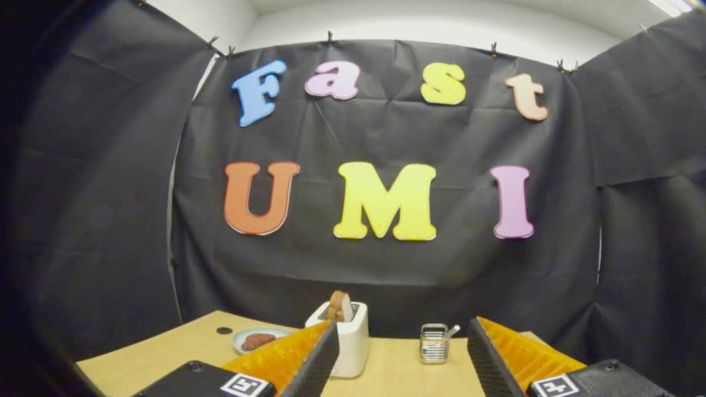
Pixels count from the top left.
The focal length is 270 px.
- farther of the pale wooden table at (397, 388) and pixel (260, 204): Pixel (260, 204).
